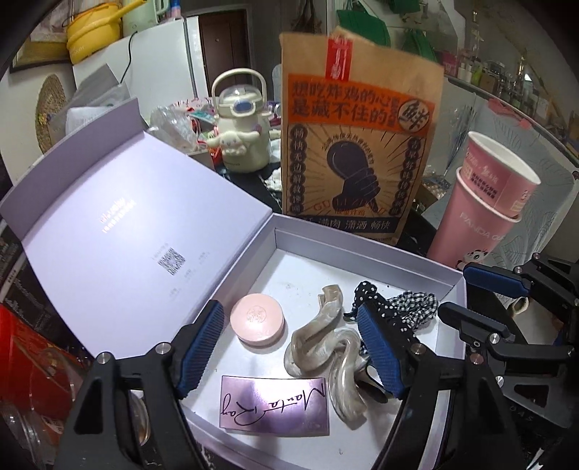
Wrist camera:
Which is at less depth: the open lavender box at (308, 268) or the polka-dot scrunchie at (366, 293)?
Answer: It looks like the polka-dot scrunchie is nearer.
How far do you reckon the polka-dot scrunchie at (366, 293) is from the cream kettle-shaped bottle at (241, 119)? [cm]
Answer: It's about 31.4 cm.
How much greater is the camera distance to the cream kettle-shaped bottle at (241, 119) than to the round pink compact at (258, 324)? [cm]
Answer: The cream kettle-shaped bottle at (241, 119) is 12.4 cm farther back.
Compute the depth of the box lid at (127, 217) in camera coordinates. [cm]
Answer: 17.2 cm.
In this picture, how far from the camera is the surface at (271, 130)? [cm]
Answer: The depth is 50.6 cm.
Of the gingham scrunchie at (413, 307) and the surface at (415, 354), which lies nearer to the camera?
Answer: The surface at (415, 354) is the nearer one.
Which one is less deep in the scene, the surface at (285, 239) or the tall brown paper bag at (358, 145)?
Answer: The tall brown paper bag at (358, 145) is closest.
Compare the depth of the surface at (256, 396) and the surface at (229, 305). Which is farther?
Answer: I'd go with the surface at (229, 305).
